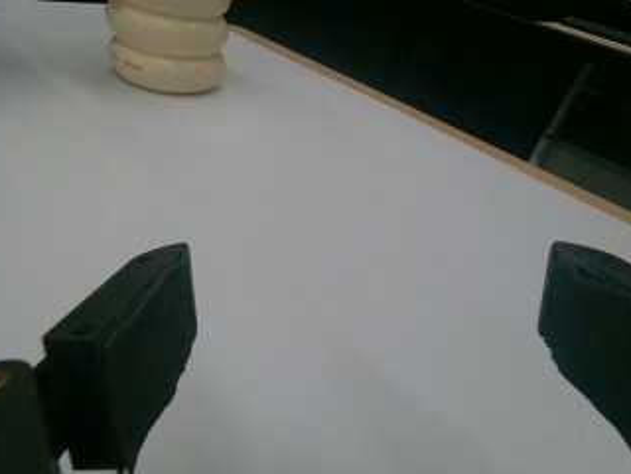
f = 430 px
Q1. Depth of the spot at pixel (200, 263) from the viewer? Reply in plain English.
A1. It's 22.3 cm away.

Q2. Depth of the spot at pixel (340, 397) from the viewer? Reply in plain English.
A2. It's 17.6 cm away.

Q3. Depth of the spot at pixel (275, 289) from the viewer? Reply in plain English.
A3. It's 22.0 cm away.

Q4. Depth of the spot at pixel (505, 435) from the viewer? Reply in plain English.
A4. It's 17.9 cm away.

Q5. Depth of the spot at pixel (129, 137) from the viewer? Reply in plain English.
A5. It's 31.1 cm away.

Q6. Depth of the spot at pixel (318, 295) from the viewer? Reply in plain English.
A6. It's 22.3 cm away.

